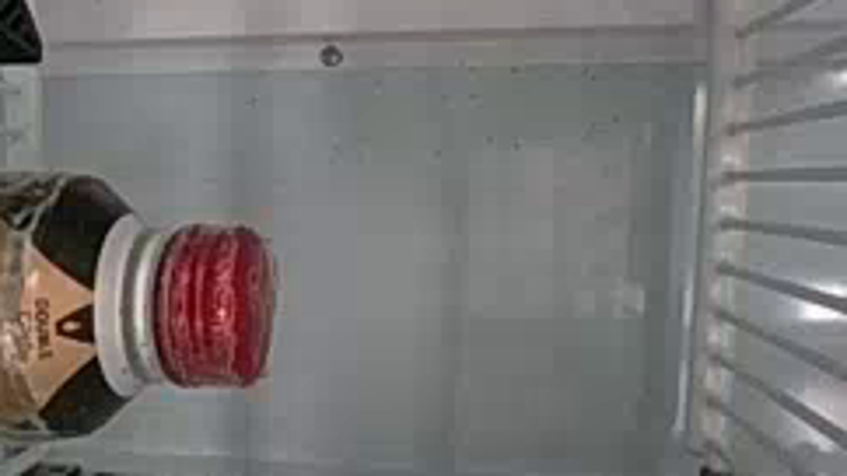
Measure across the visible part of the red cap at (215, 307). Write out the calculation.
Actual span ≈ 3.4 cm
Edges: (209, 381), (222, 228)
Span in pixels = √((222 - 209)² + (381 - 228)²) = 154 px
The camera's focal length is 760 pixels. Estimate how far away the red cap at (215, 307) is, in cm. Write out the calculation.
Distance = focal length · actual span / span in pixels = 760 · 3.4 / 154 = 16.8 cm
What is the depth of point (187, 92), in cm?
33.3
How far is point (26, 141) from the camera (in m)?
0.323
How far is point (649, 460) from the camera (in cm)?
31.5
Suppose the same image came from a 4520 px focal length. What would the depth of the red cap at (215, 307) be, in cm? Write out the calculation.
Distance = focal length · actual span / span in pixels = 4520 · 3.4 / 154 = 99.8 cm
